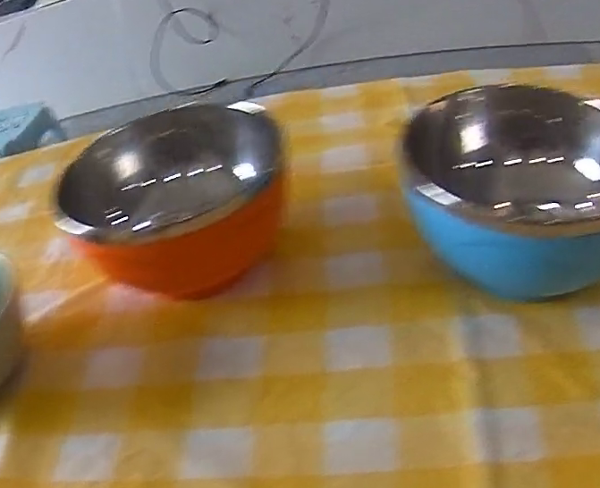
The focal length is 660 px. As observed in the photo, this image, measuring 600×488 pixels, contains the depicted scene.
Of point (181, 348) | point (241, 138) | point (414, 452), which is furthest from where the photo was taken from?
point (241, 138)

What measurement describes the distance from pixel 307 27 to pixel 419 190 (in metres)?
1.290

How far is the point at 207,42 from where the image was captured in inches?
59.18

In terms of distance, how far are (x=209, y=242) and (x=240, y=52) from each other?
4.237 feet

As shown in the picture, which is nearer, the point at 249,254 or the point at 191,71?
the point at 249,254

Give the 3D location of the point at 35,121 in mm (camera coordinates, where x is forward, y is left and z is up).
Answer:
(1297, 531, 269)

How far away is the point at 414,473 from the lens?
0.847ft

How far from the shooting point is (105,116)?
1549mm

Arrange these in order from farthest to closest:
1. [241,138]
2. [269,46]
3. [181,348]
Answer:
[269,46], [241,138], [181,348]

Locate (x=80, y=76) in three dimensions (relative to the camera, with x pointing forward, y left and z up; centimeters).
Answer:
(153.5, 51.0, 42.1)

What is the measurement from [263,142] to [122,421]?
0.163 metres

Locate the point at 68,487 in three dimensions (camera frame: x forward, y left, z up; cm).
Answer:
(27.5, 10.3, -10.9)

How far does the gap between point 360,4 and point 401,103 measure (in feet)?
3.473

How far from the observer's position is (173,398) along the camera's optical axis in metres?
0.309

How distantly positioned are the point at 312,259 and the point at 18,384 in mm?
176

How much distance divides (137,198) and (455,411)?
0.210 metres

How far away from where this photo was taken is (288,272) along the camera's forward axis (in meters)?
0.368

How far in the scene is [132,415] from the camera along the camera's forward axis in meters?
0.304

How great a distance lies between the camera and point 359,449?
0.889 feet

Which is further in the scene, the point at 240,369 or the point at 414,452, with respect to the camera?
the point at 240,369

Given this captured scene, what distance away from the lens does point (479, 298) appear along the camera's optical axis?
33.0 cm

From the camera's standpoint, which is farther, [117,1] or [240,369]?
[117,1]

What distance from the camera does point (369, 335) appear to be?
1.054ft
